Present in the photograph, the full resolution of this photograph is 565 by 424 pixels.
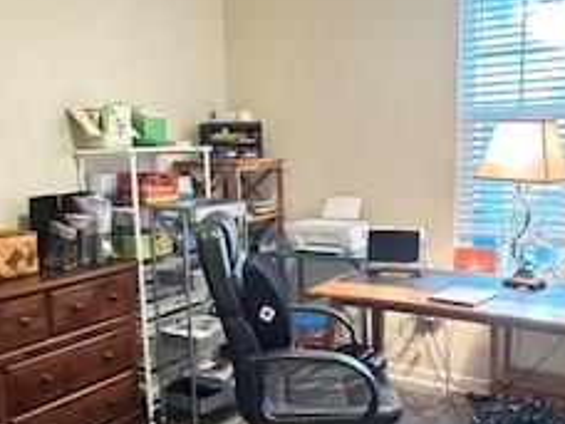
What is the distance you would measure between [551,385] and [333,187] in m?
1.52

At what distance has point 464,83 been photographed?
3389 millimetres

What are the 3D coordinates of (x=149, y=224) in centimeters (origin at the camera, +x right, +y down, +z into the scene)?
(-64, 7, 322)

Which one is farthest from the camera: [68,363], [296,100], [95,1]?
[296,100]

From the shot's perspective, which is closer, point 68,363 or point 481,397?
point 68,363

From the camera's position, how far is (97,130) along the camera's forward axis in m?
3.16

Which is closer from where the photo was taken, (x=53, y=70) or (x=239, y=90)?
(x=53, y=70)

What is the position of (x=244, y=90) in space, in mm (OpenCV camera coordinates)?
(-234, -716, 4067)

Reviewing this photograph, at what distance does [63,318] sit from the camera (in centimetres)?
266

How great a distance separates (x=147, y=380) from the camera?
3.12 m

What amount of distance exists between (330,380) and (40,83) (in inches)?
72.7

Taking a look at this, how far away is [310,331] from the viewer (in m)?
3.38

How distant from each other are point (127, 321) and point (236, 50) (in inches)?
73.4

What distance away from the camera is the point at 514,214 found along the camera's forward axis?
3289 mm

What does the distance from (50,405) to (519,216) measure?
2.29 meters

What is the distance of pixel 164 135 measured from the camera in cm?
345

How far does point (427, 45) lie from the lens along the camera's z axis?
3457 millimetres

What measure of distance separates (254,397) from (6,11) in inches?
77.5

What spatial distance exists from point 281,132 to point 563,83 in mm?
1541

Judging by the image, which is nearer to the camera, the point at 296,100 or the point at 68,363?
the point at 68,363

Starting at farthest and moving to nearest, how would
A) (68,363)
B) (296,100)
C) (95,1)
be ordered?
(296,100), (95,1), (68,363)

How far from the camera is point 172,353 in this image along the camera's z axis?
3346 mm

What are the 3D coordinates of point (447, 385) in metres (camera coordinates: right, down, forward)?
(0.87, 0.93, 3.54)
